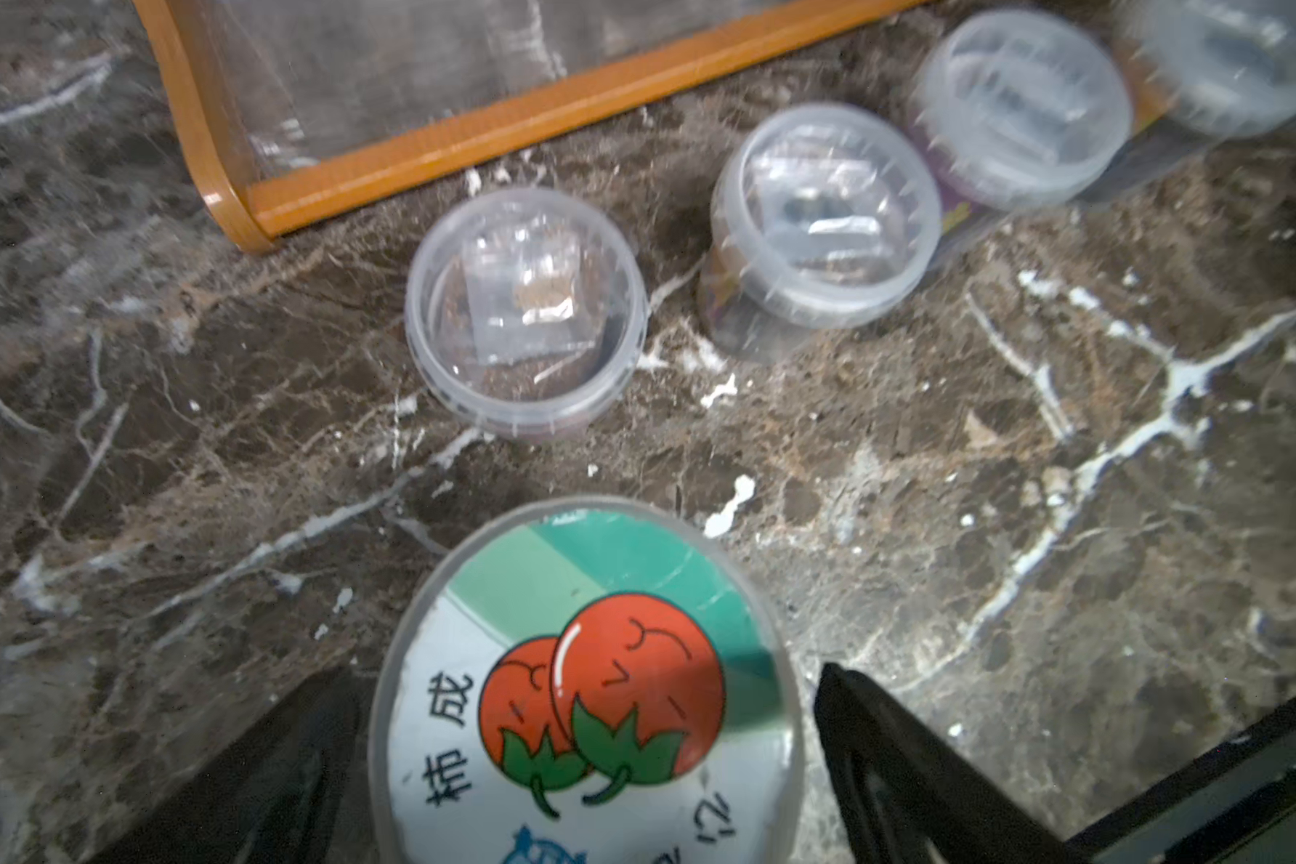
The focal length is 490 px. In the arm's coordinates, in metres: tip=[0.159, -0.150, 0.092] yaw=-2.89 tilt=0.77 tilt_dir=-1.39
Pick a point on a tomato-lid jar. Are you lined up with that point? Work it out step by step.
Tomato-lid jar: pixel (588, 726)
Where the gripper would land if lowered straight down: (588, 691)
Gap right in the picture: about 0.000 m
Gap up in the picture: about -0.005 m
Picture right, in the arm's axes = (cos(yaw), sin(yaw)) = (cos(-2.89), sin(-2.89)) = (-0.969, -0.249)
Picture up, in the arm's axes = (-sin(yaw), cos(yaw)) = (0.249, -0.969)
Move = gap right * picture right + gap up * picture up = 0.000 * (-0.969, -0.249) + (-0.005) * (0.249, -0.969) = (-0.001, 0.005) m
New position = tip + move = (0.159, -0.150) + (-0.001, 0.005) = (0.158, -0.145) m
Length of the move = sqrt((-0.001)^2 + 0.005^2) = 0.005 m
Lined up (within 0.02 m)? 0.005 < 0.02, so yes
